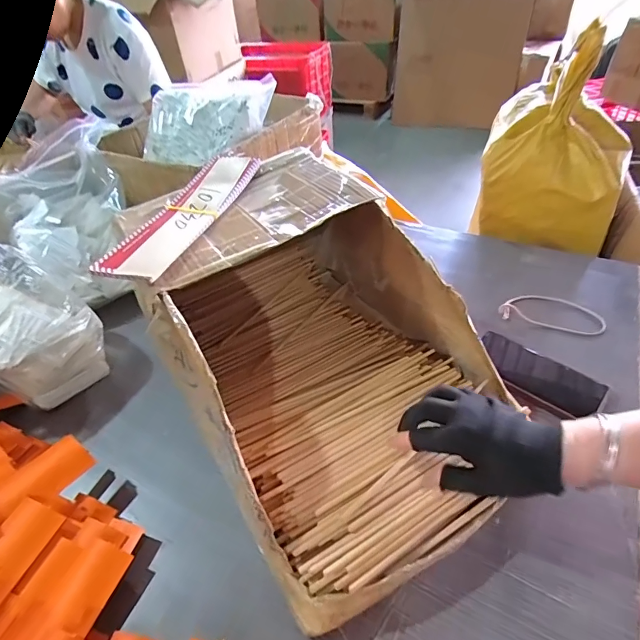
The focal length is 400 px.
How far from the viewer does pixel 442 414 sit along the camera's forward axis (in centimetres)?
37.3

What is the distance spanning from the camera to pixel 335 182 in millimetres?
505

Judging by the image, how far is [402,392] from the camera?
0.462 meters

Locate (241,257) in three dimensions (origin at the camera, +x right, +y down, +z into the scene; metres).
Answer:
(-0.083, -0.066, 0.421)

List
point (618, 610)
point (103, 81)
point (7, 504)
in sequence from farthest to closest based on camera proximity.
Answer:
point (103, 81)
point (7, 504)
point (618, 610)

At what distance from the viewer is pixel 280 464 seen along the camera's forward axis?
41.0 centimetres

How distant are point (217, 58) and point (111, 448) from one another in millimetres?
2028

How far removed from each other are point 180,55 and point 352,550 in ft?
6.752

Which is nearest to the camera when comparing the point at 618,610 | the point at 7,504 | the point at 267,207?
the point at 618,610

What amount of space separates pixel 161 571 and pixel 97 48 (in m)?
1.331

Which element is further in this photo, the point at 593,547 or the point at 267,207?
the point at 267,207

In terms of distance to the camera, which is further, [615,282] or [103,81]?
[103,81]

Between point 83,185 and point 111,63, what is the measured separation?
0.661 metres

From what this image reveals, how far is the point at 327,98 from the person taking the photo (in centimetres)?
242.6

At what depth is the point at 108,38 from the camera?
110.4 centimetres

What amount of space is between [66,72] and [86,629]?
1.457 meters

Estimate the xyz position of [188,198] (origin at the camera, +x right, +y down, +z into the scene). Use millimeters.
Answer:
(-170, -157, 518)

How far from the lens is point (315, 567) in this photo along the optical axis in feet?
1.118

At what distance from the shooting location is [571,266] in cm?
70.4

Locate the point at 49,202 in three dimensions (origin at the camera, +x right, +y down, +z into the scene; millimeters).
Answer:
(-455, -197, 674)

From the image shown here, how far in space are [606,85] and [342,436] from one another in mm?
1600

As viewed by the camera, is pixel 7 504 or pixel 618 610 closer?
pixel 618 610

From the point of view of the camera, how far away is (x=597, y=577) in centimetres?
37.0
